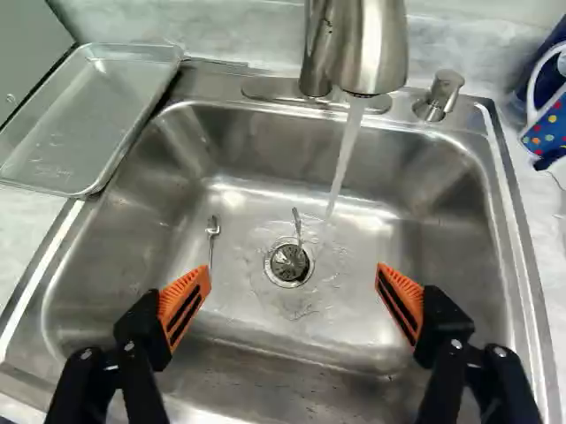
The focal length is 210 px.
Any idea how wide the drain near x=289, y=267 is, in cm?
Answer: Something like 10.5 cm.
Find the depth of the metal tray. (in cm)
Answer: 32.8 cm from the camera.
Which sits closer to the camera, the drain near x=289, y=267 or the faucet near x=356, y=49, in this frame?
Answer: That would be the faucet.
